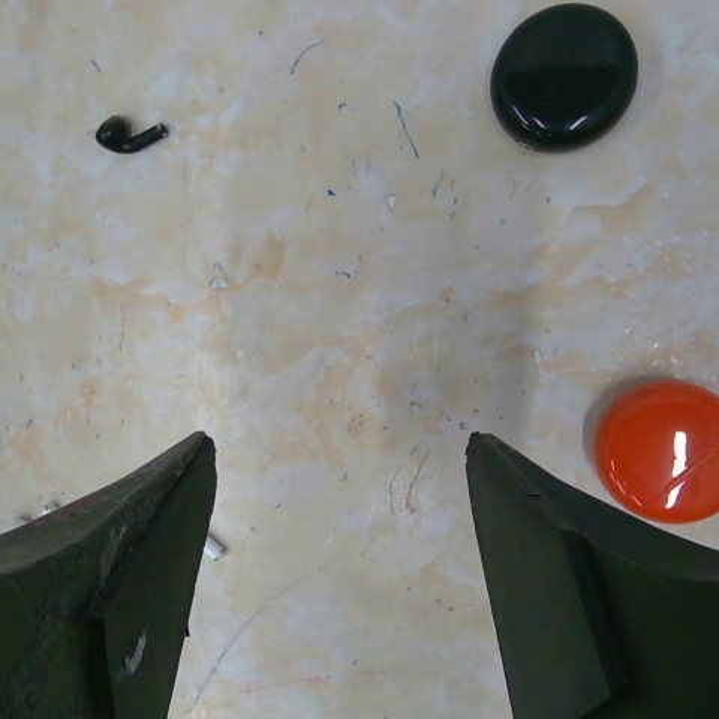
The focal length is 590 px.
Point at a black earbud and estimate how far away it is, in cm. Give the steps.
Location: (114, 138)
Opposite edges: (96, 130), (157, 141)
Apparent size = √((157 - 96)² + (141 - 130)²) = 62 px
Real size ≈ 2.7 cm
Depth = focal length · real size / apparent size = 590 · 2.7 / 62 = 25.7 cm
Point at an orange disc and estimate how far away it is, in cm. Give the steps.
Location: (674, 450)
Opposite edges: (673, 381), (673, 522)
Apparent size = 522 - 381 = 141 px
Real size ≈ 4.8 cm
Depth = focal length · real size / apparent size = 590 · 4.8 / 141 = 20.1 cm
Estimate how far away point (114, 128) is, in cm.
25.9
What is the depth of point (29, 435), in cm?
29.3
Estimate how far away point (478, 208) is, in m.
0.227
